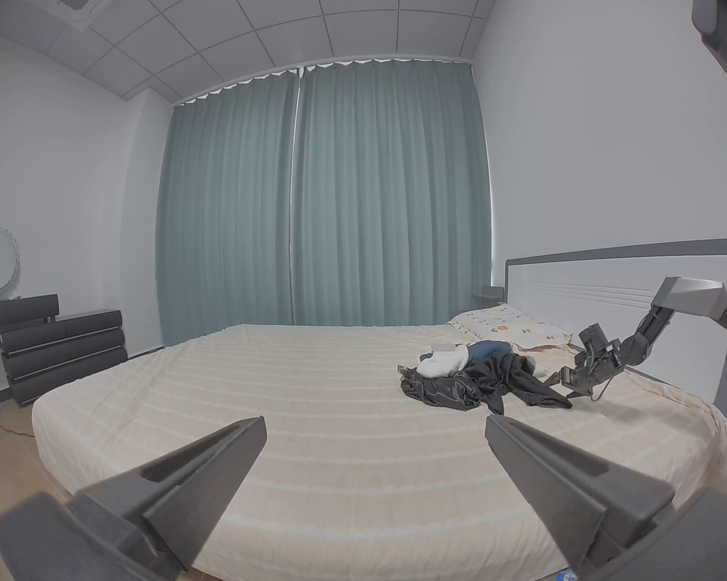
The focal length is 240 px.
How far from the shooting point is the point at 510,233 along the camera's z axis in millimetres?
1537

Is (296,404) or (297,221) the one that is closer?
(296,404)

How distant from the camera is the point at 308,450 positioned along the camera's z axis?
1.370 ft

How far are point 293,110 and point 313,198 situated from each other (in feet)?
3.136

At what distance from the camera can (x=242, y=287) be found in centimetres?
207.4

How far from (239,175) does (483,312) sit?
2.372m

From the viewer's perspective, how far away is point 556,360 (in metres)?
0.785

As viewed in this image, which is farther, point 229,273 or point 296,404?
point 229,273

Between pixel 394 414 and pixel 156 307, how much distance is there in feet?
9.371

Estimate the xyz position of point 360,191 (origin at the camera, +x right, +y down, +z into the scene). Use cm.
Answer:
(-3.1, -82.4, 193.3)

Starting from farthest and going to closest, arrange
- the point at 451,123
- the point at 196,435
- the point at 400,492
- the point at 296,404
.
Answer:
the point at 451,123 → the point at 296,404 → the point at 196,435 → the point at 400,492

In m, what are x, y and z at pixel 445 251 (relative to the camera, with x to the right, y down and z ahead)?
(0.674, -0.332, 1.914)

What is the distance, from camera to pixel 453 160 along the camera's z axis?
6.080 feet

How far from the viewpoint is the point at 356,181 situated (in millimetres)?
1929

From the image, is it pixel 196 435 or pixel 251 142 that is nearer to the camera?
pixel 196 435

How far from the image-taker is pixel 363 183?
1.926m

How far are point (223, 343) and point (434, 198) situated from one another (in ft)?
6.086

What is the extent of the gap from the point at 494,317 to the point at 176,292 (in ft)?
9.425

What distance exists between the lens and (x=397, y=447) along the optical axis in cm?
42.2

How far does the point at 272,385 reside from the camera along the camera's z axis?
0.707m

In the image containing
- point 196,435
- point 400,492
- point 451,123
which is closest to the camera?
point 400,492

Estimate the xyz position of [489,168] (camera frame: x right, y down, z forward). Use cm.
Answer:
(107.4, -107.2, 180.0)

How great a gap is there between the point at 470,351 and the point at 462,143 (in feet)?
6.399
